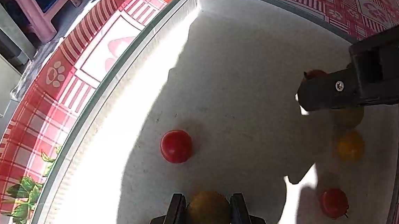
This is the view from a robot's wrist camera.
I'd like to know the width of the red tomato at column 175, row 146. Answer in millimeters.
20
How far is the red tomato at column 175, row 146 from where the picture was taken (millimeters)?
126
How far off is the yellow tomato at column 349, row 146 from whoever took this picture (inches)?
5.1
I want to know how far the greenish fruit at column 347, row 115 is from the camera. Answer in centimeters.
13.5
